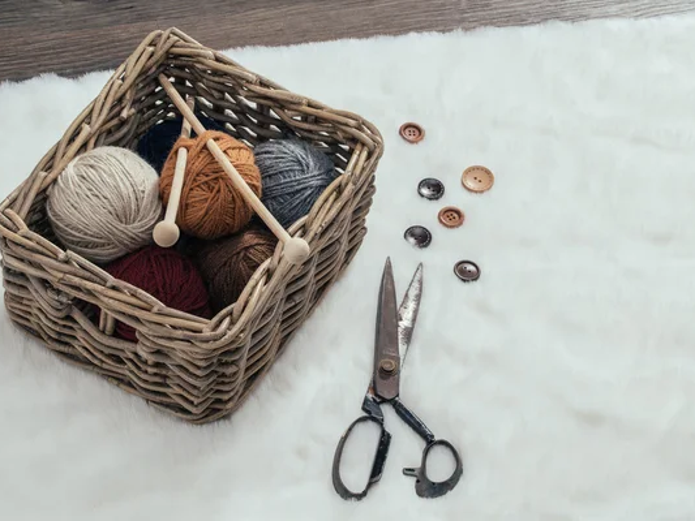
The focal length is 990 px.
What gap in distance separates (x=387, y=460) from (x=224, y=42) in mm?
681

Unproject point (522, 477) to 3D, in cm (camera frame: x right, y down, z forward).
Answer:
(18, 22, 102)

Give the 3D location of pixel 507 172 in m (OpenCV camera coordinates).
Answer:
(0.20, -0.11, 1.26)

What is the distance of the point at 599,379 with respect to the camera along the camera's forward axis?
3.57 feet

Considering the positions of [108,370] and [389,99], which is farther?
[389,99]

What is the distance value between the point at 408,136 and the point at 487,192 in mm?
130

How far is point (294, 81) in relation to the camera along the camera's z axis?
1.33m

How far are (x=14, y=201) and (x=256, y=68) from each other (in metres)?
0.49

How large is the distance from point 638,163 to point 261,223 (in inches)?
21.2

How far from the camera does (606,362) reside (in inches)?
43.4

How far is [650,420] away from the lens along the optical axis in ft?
3.49

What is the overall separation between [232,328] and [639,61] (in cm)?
82

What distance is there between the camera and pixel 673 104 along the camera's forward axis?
136 centimetres

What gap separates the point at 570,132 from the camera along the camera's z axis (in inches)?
51.6

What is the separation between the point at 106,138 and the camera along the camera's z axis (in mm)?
1045

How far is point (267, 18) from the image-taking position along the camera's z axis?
1.43 metres

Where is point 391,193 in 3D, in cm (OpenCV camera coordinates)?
(5, -8, 122)

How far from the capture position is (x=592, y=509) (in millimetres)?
1006

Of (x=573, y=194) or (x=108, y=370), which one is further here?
(x=573, y=194)

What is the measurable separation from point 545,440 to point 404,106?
1.64ft
